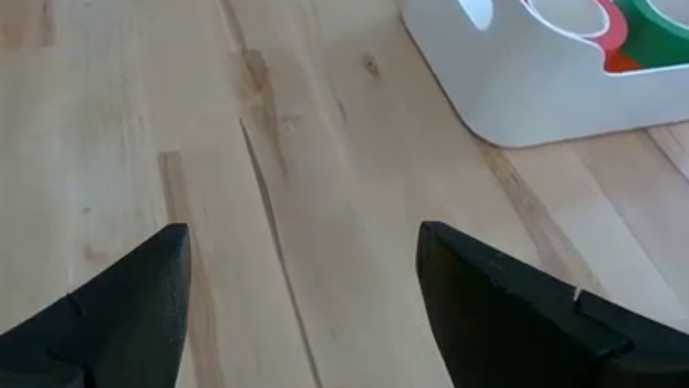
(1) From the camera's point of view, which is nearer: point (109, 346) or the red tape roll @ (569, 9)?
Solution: Point (109, 346).
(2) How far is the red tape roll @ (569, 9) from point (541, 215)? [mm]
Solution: 111 mm.
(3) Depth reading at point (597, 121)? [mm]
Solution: 312 mm.
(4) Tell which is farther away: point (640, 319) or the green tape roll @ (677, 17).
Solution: The green tape roll @ (677, 17).
